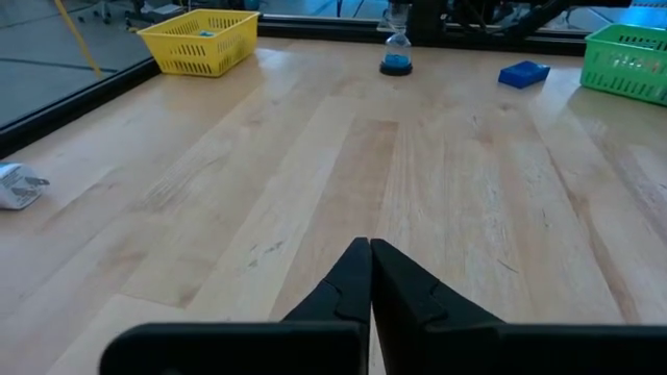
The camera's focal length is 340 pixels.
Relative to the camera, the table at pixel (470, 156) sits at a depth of 30.6 cm.
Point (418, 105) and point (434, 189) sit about 15.3 cm from each other.
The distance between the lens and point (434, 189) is 27.1 cm.
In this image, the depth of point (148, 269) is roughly 21.0 cm.
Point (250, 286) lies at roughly 20.0 cm from the camera.
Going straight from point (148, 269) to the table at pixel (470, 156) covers 27.0 cm.
